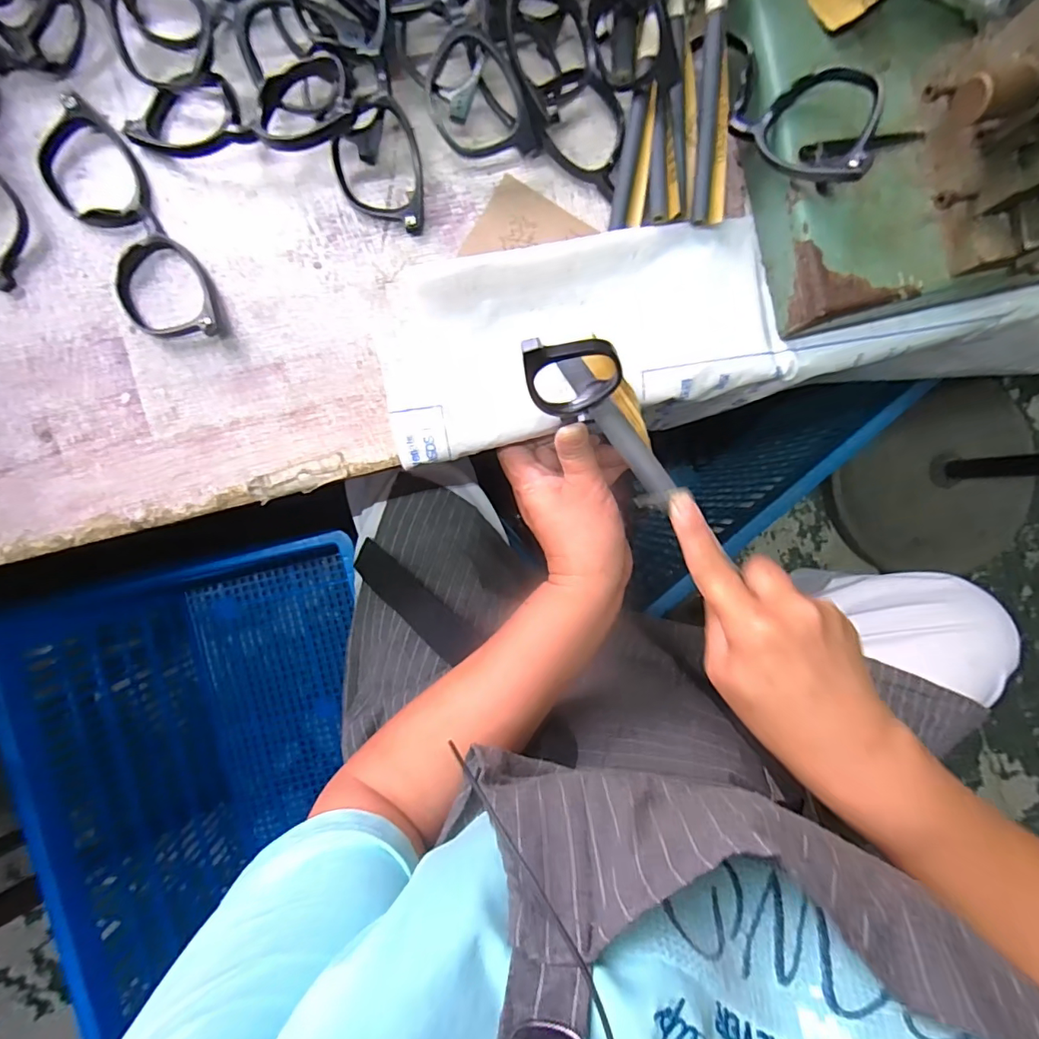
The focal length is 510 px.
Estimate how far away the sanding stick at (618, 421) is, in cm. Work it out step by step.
Endpoints: (576, 353), (667, 511)
True span ~ 10.4 cm
Span in the image = sqrt((667 - 576)**2 + (511 - 353)**2) = 182 px
Depth = focal length * true span / span in the image = 510 * 10.4 / 182 = 29.1 cm
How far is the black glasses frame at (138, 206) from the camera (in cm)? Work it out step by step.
Endpoints: (65, 94), (216, 336)
True span ~ 15.7 cm
Span in the image = sqrt((216 - 65)**2 + (336 - 94)**2) = 285 px
Depth = focal length * true span / span in the image = 510 * 15.7 / 285 = 28.1 cm
